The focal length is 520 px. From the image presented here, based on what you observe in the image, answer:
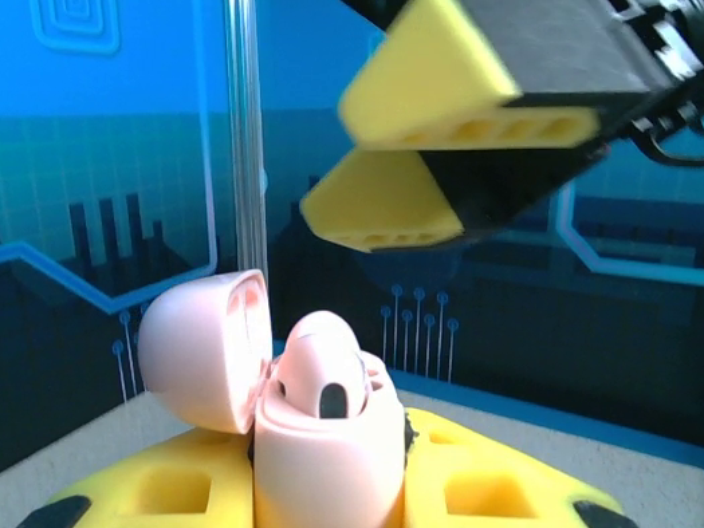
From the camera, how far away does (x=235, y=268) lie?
917 millimetres

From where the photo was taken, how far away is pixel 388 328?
849 millimetres

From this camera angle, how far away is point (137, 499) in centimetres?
6.3

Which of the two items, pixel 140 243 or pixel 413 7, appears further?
pixel 140 243

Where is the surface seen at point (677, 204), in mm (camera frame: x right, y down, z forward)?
(375, -69, 619)

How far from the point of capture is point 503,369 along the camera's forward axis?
0.771 metres

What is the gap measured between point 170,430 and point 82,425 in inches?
4.86

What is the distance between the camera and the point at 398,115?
0.404 feet

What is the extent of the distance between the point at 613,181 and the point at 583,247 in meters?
0.088

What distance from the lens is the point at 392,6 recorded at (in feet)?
0.676

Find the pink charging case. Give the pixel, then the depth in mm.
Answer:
(329,472), 61 mm

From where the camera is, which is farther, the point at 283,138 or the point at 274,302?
the point at 274,302

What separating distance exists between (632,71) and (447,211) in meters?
0.093

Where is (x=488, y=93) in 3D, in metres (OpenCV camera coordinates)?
(0.029, -0.037, 0.113)

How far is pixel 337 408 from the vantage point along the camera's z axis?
0.065m

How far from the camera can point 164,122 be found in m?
0.737

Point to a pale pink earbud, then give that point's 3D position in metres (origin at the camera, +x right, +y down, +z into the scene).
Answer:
(322, 365), at (-0.004, 0.013, 0.066)

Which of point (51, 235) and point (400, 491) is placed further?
point (51, 235)

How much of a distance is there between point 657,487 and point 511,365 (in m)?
0.227
